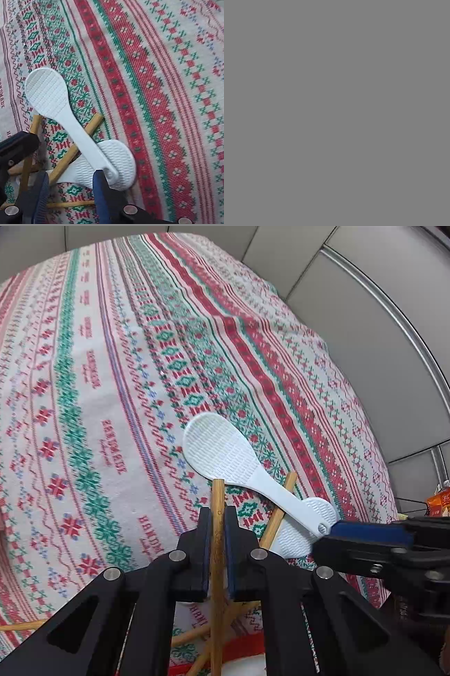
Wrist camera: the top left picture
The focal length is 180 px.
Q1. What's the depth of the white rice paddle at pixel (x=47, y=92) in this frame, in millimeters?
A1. 174mm

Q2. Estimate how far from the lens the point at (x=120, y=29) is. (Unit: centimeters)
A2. 16cm

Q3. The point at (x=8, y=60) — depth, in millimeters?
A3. 200mm

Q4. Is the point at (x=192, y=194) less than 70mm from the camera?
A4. No

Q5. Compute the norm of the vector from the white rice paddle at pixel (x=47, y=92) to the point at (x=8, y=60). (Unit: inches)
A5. 3in

